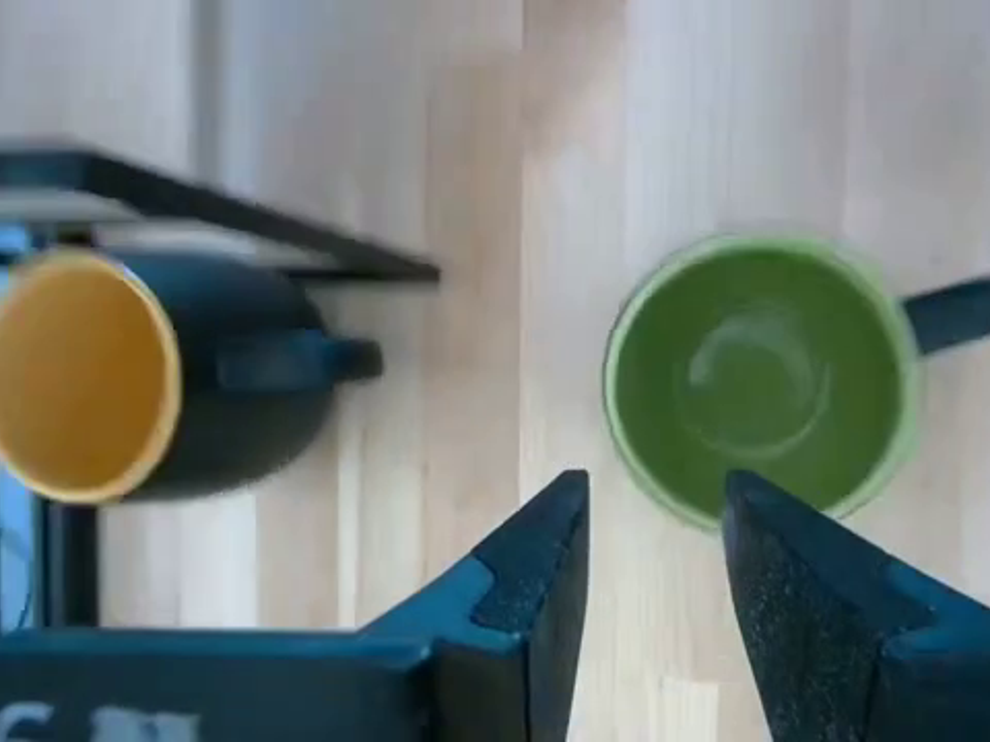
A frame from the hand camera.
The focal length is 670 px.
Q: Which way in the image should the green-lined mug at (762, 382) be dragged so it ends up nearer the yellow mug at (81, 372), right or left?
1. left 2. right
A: 1. left
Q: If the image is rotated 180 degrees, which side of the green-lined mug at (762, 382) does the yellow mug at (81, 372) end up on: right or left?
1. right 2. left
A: 1. right
